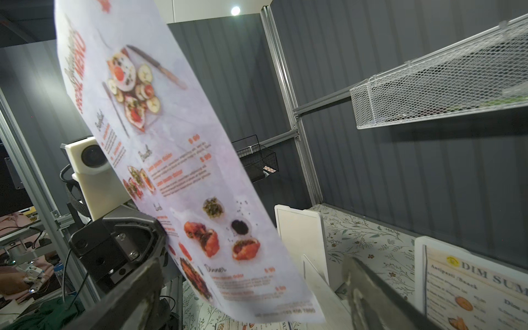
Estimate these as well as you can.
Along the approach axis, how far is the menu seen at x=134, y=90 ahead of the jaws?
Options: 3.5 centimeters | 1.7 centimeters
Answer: 3.5 centimeters
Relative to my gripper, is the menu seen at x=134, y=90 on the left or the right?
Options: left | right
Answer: left
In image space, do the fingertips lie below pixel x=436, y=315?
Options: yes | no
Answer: no
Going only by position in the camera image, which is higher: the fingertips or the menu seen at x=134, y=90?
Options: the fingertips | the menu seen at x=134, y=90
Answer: the menu seen at x=134, y=90
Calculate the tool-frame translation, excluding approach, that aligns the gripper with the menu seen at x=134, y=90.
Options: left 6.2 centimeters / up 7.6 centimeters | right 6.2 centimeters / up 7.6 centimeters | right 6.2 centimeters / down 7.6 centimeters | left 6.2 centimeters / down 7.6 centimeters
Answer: left 6.2 centimeters / up 7.6 centimeters
